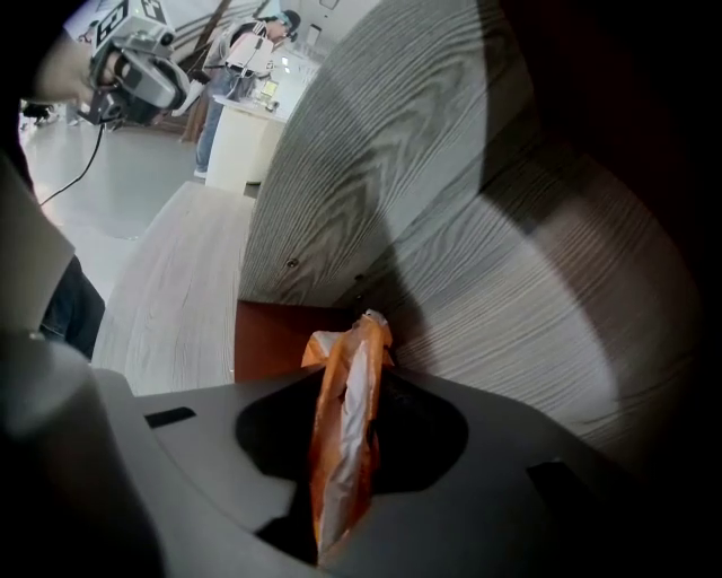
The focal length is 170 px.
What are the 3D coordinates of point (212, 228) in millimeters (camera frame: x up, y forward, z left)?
(182, 449, 478)

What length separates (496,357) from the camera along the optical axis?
91mm

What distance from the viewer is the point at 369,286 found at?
18.5 cm

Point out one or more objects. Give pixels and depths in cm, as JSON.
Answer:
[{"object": "red-brown board", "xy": [271, 333], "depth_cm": 13.7}]

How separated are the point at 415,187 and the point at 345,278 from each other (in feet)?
0.317

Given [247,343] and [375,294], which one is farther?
[375,294]

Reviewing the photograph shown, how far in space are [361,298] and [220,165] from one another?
133.8 centimetres

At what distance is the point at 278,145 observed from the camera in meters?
0.060

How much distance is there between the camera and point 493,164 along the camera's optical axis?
0.306 ft

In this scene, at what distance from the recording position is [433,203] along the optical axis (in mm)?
115

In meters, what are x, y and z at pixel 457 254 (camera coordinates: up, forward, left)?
(0.023, 0.124, -0.080)

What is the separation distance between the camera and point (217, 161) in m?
0.769

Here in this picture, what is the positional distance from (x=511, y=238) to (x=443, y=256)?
54 millimetres

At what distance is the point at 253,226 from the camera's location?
0.292 feet

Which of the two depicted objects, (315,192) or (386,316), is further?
(386,316)

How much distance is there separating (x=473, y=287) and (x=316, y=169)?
127 millimetres

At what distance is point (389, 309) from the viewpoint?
172 mm

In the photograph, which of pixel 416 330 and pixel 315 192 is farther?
pixel 416 330
